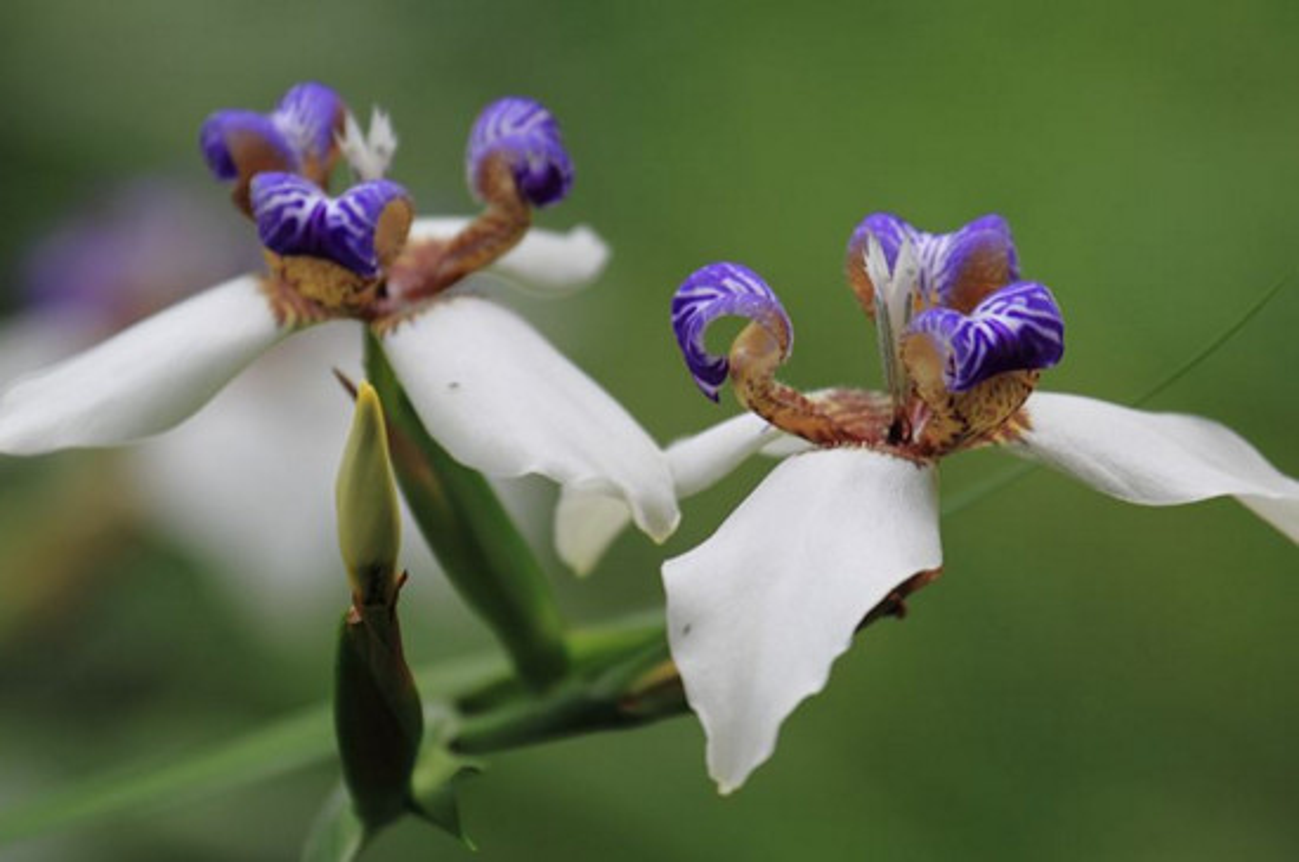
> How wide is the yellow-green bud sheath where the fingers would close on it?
roughly 6 mm
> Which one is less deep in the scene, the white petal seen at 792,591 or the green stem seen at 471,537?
the white petal
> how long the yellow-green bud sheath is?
roughly 24 mm
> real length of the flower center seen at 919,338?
roughly 43 mm
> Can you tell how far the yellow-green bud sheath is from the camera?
roughly 332 mm
